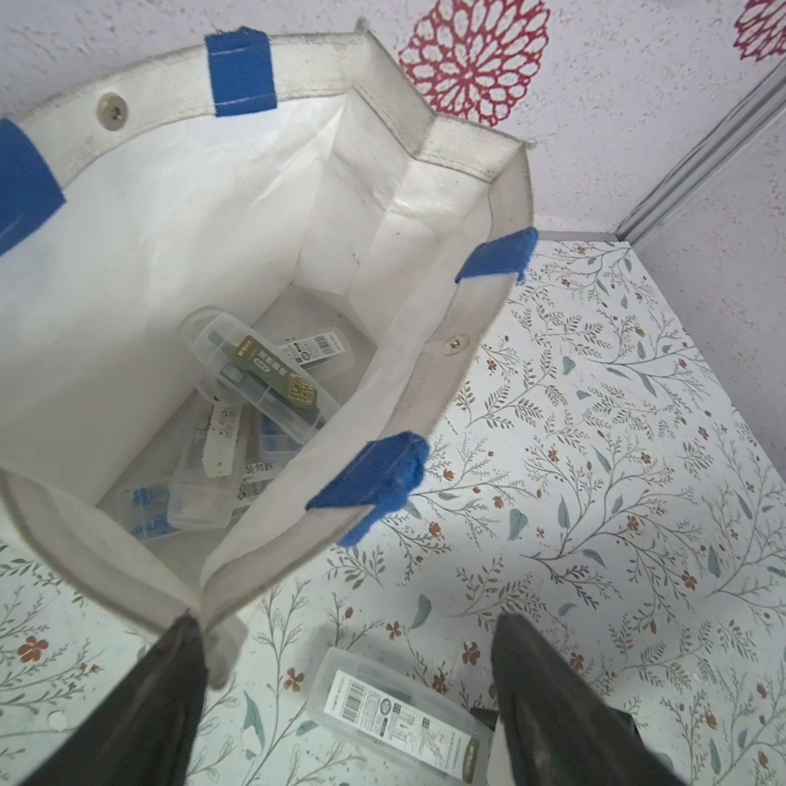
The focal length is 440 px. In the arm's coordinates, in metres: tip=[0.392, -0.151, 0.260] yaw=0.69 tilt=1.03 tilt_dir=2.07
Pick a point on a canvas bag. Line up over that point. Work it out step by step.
Canvas bag: at (70, 306)
Where the gripper would land: (251, 657)
Gap right in the picture ≈ -0.121 m
Gap up in the picture ≈ 0.140 m
Picture right, in the arm's axes = (cos(yaw), sin(yaw)) = (cos(0.69), sin(0.69)) = (0.771, 0.637)
Picture up, in the arm's axes = (-sin(yaw), cos(yaw)) = (-0.637, 0.771)
Move = gap right × picture right + gap up × picture up = -0.121 × (0.771, 0.637) + 0.140 × (-0.637, 0.771) = (-0.182, 0.031) m
Goal = tip + move = (0.392, -0.151) + (-0.182, 0.031) = (0.210, -0.120) m
Distance to move = √((-0.182)² + 0.031²) = 0.185 m
Lined up to begin with (within 0.02 m)? 0.185 ≥ 0.02, so no
